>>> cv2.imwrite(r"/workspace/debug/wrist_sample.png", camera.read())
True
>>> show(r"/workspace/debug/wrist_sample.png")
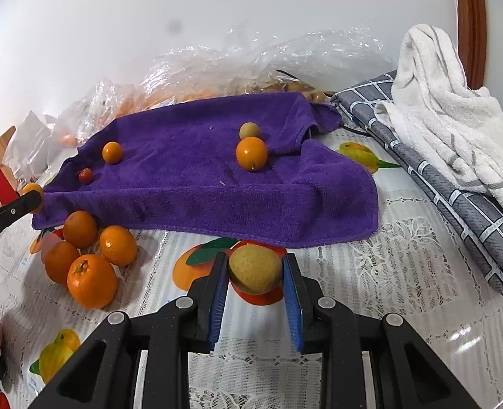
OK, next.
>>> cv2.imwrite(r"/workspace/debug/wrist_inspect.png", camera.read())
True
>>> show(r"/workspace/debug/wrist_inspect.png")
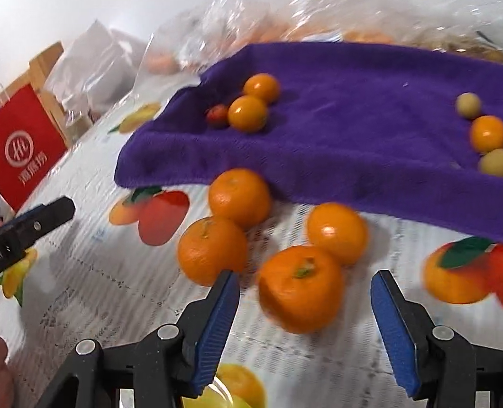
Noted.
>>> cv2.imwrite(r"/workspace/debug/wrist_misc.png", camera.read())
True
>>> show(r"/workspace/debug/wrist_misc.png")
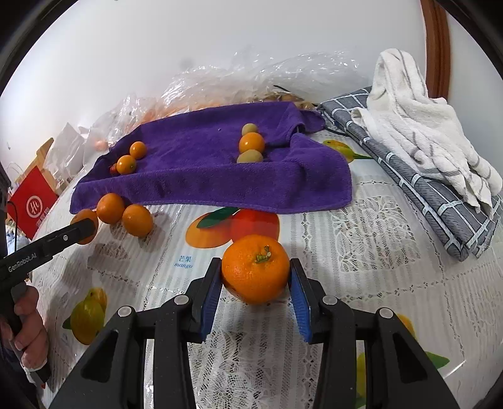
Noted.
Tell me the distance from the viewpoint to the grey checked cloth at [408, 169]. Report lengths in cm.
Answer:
15.0 cm
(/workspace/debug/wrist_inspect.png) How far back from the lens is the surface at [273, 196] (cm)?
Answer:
19.5 cm
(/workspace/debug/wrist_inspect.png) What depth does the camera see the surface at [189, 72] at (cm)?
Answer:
40.4 cm
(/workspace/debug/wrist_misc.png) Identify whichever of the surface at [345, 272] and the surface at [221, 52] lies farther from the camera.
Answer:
the surface at [221, 52]
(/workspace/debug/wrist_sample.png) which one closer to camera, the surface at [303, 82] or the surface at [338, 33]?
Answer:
the surface at [338, 33]
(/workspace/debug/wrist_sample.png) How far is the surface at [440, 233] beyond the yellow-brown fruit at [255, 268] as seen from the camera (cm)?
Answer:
3.7 cm
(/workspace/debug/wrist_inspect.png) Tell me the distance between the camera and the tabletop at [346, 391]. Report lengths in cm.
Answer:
10.9 cm
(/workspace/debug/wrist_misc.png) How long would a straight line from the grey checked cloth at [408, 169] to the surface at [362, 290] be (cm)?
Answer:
13.5 cm
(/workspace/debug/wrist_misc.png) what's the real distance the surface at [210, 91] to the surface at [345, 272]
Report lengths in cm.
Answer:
41.3 cm
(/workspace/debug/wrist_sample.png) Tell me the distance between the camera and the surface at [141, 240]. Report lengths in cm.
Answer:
18.0 cm
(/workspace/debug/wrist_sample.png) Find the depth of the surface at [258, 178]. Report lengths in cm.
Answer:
20.9 cm
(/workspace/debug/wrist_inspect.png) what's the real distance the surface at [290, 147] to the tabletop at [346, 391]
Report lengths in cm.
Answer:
13.8 cm
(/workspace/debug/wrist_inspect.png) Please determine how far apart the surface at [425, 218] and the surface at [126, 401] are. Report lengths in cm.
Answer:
20.5 cm
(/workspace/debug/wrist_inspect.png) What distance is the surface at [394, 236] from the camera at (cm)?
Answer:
15.6 cm
